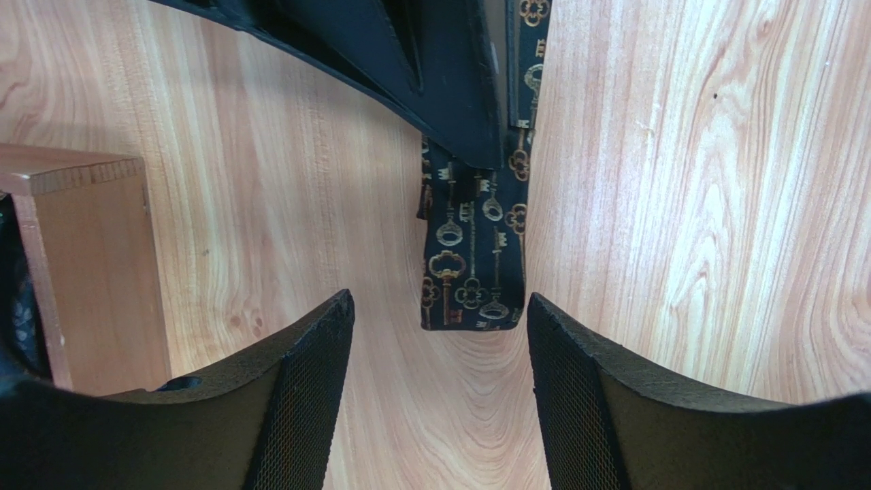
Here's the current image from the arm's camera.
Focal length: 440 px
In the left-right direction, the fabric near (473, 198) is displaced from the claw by 1.1 centimetres to the right.
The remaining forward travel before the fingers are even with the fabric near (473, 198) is 2.7 centimetres.
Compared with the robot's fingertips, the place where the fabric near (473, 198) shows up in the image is higher.
